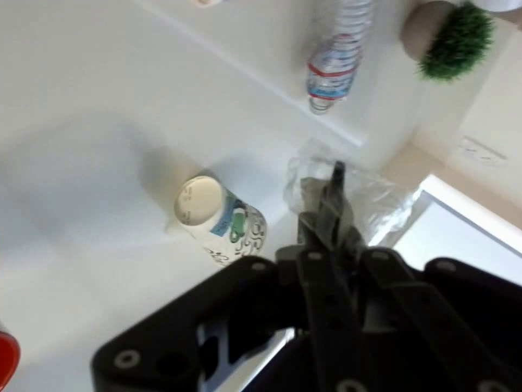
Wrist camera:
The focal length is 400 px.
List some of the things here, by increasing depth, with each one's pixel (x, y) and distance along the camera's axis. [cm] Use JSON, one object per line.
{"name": "white paper cup", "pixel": [229, 229], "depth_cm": 38.1}
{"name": "clear plastic water bottle", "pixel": [343, 27], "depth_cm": 39.5}

